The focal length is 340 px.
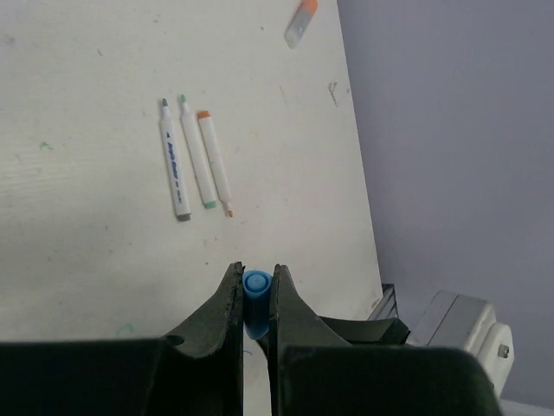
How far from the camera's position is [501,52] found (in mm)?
579

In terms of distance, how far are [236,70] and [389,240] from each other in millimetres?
524

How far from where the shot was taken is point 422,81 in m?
0.655

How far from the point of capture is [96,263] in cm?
24.9

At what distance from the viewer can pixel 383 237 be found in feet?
2.516

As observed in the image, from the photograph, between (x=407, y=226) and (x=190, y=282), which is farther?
(x=407, y=226)

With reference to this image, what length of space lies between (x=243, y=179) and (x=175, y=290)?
0.149 meters

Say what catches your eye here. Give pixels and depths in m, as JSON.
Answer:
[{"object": "small blue pen cap", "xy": [255, 284], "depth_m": 0.122}]

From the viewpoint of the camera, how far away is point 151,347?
0.128 feet

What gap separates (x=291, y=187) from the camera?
1.556 feet

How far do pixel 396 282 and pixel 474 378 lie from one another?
31.38 inches

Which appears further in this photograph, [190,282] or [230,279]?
[190,282]

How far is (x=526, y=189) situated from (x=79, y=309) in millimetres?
699

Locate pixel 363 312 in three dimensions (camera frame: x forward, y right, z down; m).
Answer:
(0.653, 0.156, 0.197)

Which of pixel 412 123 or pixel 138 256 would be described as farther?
pixel 412 123

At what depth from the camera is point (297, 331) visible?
7.7cm

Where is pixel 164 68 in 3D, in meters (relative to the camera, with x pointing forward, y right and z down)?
(0.312, -0.110, -0.132)

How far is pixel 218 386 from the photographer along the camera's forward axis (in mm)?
66
